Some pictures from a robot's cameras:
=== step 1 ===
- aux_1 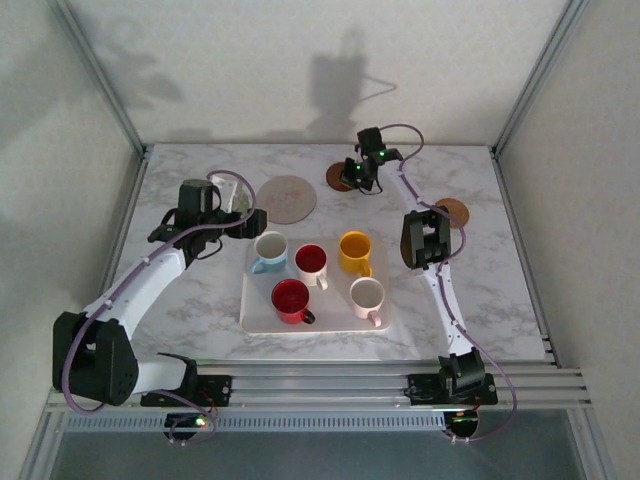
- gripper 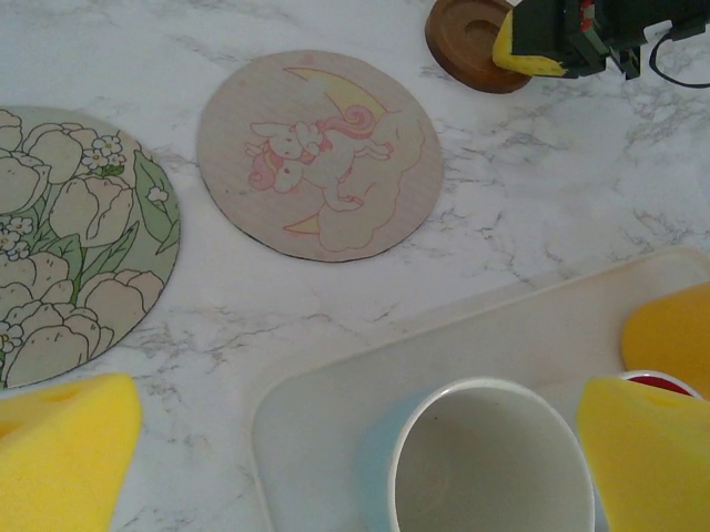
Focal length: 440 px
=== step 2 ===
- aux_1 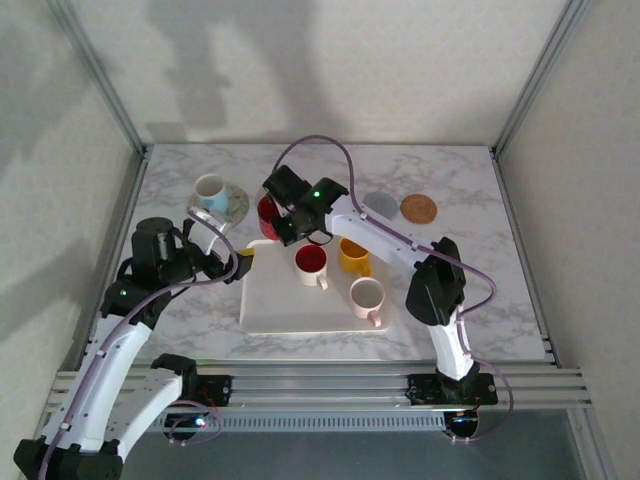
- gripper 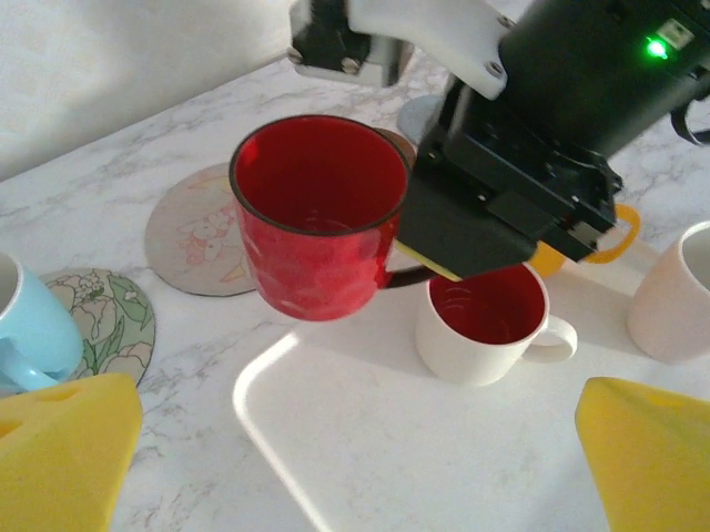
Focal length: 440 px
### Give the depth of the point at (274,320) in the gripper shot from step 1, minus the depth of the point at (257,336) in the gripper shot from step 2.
-10.9cm

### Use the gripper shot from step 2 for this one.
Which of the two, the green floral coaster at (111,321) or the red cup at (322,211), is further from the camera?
the green floral coaster

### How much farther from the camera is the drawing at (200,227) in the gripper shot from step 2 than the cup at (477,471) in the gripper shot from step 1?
21.9cm

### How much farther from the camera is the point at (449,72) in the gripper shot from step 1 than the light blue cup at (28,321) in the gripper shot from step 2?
8.2cm

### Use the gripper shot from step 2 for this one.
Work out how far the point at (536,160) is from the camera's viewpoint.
about 13.4cm

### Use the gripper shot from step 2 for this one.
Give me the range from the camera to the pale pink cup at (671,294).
about 29.9cm

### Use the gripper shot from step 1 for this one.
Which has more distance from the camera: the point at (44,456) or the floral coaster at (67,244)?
the floral coaster at (67,244)

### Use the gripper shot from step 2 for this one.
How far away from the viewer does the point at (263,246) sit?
about 20.4cm

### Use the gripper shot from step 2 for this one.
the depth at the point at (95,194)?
about 47.7cm

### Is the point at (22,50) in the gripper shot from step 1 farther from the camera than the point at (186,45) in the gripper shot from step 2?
no

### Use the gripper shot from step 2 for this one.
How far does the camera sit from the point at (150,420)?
about 33.6cm

